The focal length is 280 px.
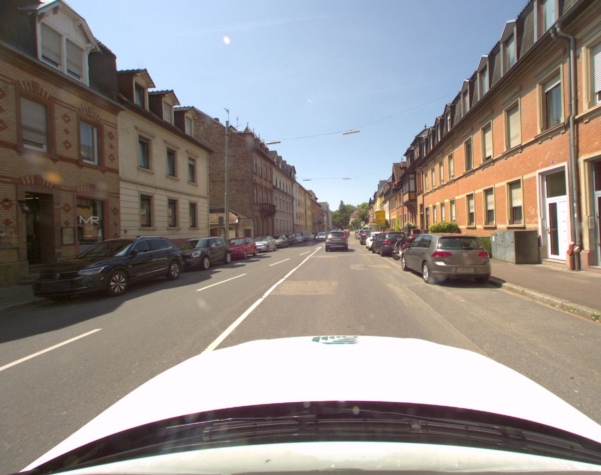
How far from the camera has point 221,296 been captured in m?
7.59

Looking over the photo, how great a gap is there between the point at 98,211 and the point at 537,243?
744 inches

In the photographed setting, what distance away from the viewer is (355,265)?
1328 cm

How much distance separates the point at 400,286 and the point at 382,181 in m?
73.5

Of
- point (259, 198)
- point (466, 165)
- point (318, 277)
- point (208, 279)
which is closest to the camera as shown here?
point (318, 277)

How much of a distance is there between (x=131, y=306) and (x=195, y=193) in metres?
15.7

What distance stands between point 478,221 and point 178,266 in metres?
15.3

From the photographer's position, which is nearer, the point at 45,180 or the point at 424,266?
the point at 424,266

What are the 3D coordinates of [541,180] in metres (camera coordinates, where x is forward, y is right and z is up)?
(9.62, 8.98, 2.11)

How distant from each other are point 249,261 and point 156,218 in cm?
591

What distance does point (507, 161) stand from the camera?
38.7 ft

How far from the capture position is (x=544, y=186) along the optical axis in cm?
957

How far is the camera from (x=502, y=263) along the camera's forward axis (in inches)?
425

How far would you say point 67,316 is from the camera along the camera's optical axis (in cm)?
701

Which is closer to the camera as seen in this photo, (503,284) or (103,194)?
(503,284)

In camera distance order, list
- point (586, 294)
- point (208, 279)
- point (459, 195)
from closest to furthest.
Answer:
point (586, 294)
point (208, 279)
point (459, 195)

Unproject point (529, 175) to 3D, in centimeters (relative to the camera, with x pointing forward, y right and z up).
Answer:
(1025, 905, 240)

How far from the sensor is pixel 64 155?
12.4 metres

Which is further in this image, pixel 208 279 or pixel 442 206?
pixel 442 206

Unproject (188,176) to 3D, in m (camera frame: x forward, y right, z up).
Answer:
(21.07, -7.82, 4.32)

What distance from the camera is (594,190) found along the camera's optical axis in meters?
7.49

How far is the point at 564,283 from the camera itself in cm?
660

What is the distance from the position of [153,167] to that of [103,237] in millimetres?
5167
